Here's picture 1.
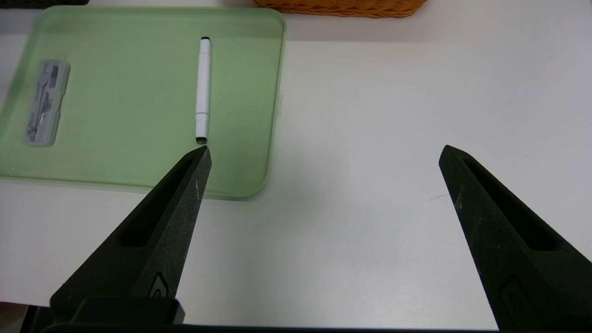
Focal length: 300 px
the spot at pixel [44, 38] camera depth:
44.7 cm
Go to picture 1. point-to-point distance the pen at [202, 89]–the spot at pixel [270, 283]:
25.3 cm
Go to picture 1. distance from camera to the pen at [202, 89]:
38.7 cm
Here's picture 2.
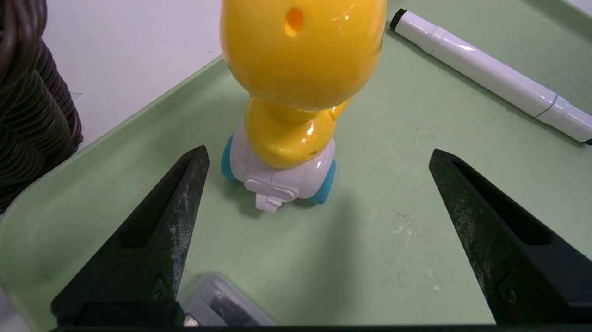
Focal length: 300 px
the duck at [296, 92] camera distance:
8.3 cm
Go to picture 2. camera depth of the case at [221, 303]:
13.2 cm
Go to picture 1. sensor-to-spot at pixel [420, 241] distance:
33.1 cm
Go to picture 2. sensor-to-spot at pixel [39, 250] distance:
14.5 cm
